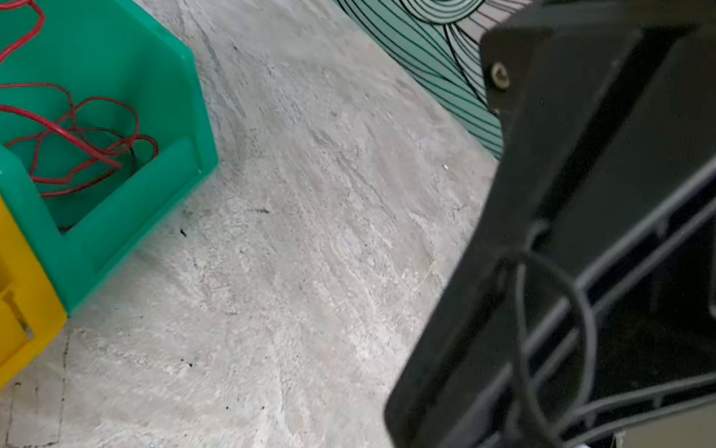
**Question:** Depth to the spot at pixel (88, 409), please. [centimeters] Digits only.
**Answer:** 23

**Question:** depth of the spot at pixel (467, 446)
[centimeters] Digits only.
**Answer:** 7

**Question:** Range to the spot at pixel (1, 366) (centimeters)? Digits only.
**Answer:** 19

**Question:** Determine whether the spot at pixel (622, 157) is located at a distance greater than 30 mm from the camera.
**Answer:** yes

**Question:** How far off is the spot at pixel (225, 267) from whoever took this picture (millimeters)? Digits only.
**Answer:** 306

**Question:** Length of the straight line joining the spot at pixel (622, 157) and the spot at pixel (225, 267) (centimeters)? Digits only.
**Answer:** 26

